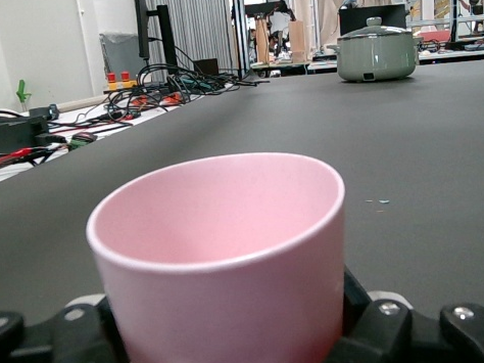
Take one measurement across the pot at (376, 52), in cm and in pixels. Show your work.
True size ~ 23.2 cm
Opposite edges: (337, 51), (413, 46)
Size in the image = sqrt((413 - 337)**2 + (51 - 46)**2) = 76 px
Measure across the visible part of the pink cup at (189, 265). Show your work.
True size ~ 6.4 cm
Opposite edges: (97, 265), (343, 265)
Size in the image = 343 - 97 = 246 px
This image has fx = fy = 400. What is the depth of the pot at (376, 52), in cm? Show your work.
Distance = focal length * true size / size in the image = 400 * 23.2 / 76 = 122.1 cm
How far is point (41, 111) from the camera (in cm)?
108.1
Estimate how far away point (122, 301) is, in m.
0.097
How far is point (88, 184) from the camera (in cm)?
43.3
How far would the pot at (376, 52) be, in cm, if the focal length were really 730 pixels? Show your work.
Distance = focal length * true size / size in the image = 730 * 23.2 / 76 = 222.8 cm
